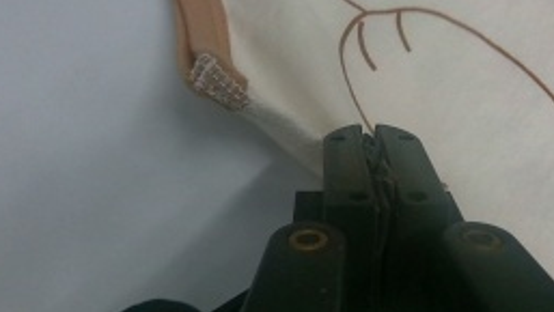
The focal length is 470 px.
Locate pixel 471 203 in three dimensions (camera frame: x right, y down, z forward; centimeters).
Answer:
(4.9, 1.2, 11.3)

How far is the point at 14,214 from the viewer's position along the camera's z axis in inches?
4.75

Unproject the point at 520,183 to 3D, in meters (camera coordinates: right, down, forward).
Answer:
(0.064, 0.007, 0.117)

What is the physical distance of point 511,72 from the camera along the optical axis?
0.422ft

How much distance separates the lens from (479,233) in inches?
2.81

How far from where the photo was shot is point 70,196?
12.2cm

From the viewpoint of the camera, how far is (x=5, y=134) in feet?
0.422

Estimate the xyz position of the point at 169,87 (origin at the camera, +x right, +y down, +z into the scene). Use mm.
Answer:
(-29, -19, 131)

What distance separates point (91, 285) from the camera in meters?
0.114

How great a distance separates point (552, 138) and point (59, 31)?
0.142 m

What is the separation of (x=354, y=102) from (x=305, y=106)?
0.013m

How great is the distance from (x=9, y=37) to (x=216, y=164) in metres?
0.072

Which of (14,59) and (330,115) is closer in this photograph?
(330,115)

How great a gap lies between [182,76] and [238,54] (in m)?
0.017

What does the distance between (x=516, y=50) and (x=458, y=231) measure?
8.4 centimetres

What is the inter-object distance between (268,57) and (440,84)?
4.9cm

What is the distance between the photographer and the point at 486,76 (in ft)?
0.421

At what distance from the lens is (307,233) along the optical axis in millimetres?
74

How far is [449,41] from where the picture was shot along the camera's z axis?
133 mm
